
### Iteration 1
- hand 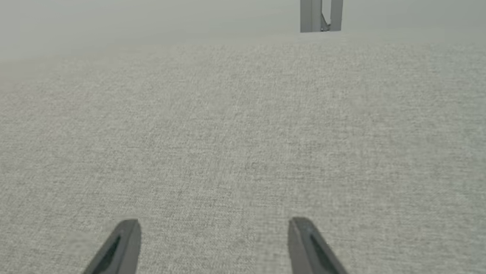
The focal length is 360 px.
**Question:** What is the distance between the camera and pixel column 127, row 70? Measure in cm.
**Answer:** 32


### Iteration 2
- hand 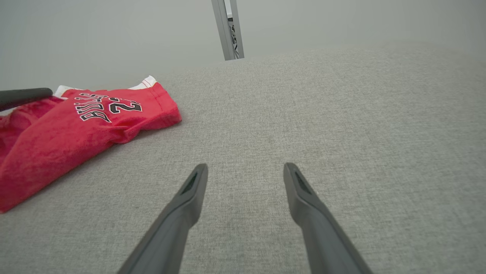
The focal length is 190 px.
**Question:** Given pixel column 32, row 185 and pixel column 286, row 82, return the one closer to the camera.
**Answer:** pixel column 32, row 185

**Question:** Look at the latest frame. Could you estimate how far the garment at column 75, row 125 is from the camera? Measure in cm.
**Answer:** 17


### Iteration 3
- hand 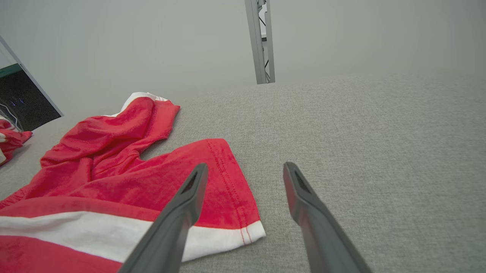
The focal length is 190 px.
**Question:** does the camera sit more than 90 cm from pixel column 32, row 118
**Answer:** Yes.

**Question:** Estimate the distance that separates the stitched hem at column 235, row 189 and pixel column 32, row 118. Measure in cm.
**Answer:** 175

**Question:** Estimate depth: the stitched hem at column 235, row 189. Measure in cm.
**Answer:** 16


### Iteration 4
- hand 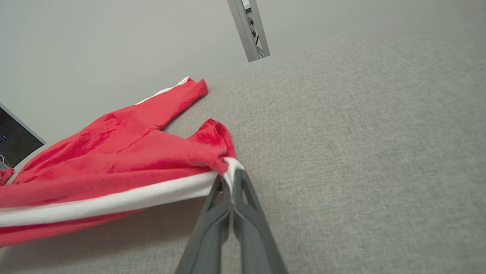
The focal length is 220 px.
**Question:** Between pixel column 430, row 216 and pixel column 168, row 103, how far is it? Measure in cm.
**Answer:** 29

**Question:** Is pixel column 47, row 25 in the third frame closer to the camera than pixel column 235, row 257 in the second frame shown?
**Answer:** No.

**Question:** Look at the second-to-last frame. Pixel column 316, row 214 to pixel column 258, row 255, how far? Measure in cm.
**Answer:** 8

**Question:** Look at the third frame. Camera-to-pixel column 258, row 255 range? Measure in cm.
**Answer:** 13

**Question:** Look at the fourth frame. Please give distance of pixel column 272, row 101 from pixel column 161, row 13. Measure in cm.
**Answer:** 50

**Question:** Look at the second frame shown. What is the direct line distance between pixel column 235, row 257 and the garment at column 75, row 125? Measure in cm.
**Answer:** 18

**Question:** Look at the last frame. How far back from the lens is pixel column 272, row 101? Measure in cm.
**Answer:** 24

